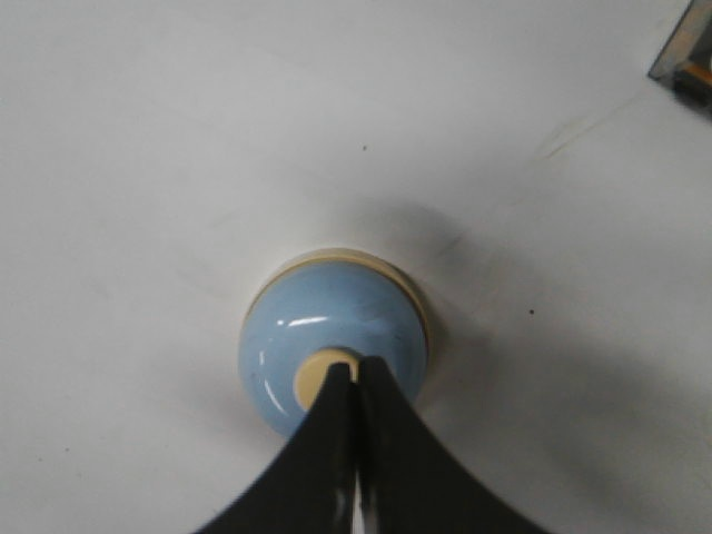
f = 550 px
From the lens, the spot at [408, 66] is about 0.19 m away.
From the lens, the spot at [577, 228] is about 0.19 m away.
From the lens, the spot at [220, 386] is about 0.20 m away.
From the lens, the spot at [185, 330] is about 0.19 m away.
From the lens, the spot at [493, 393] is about 0.20 m away.
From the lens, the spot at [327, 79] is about 0.19 m away.
